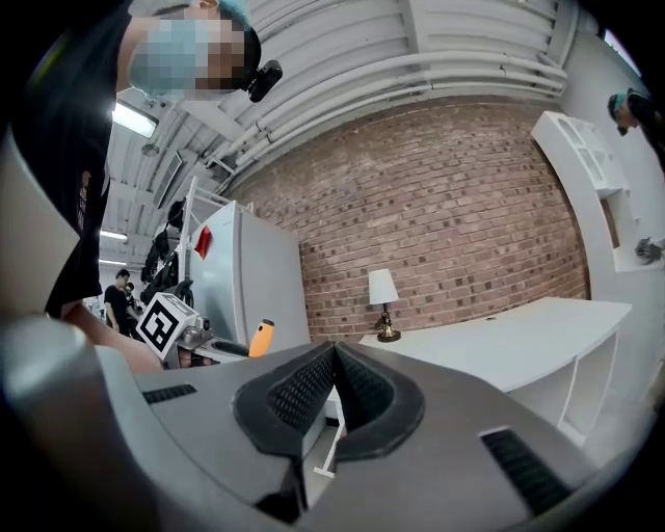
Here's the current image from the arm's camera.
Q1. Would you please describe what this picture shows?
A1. A wrist or hand-held gripper camera looks out over a room with a brick wall, a white desk with a small lamp, a large pale cabinet or fridge, and a few people.

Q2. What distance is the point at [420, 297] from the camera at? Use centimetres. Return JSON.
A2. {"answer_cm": 86.0}

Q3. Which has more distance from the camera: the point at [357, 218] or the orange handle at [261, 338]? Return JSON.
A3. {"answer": "point at [357, 218]"}

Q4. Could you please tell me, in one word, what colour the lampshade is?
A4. White

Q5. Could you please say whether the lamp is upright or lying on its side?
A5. It is upright.

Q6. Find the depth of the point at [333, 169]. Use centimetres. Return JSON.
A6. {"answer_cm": 121.9}

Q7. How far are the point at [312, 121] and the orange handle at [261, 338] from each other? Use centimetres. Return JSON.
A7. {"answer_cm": 170.2}

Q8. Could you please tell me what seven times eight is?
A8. Fifty-six

